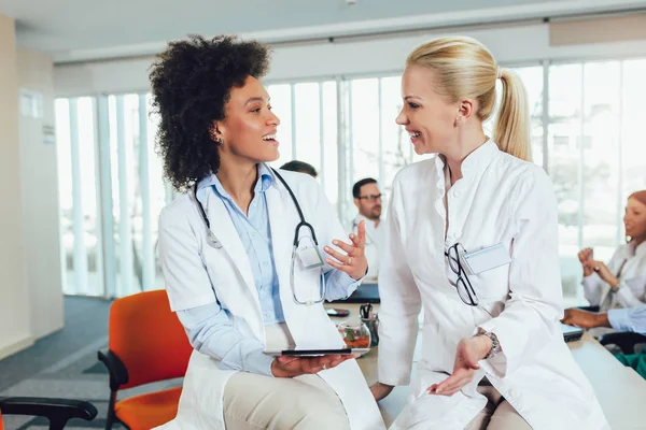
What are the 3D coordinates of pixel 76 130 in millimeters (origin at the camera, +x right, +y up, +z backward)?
(-3023, 1039, -6902)

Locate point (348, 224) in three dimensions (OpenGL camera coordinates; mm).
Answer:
(283, -102, -6277)

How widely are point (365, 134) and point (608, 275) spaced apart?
3.26 metres

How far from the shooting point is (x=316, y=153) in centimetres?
618

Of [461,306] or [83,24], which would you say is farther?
[83,24]

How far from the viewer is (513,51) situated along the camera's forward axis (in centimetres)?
545

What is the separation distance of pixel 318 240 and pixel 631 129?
464 centimetres

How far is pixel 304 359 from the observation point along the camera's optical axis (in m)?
1.36

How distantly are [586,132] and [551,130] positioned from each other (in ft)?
1.01

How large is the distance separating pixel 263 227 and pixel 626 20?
193 inches

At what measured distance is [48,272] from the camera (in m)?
5.71

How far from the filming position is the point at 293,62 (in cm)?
611

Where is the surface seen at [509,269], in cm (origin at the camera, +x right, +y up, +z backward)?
(46, -13, -139)

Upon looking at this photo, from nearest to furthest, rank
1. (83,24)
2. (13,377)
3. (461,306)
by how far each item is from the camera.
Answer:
(461,306) < (13,377) < (83,24)

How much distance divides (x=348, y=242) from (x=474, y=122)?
19.4 inches

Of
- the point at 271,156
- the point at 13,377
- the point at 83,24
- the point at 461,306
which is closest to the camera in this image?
the point at 461,306

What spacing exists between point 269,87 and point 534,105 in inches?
111

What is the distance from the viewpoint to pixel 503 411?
133 centimetres

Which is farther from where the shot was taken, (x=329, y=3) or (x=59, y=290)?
(x=59, y=290)

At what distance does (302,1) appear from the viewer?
183 inches

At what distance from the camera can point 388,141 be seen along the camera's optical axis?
233 inches

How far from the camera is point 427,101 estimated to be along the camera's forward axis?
1.44m
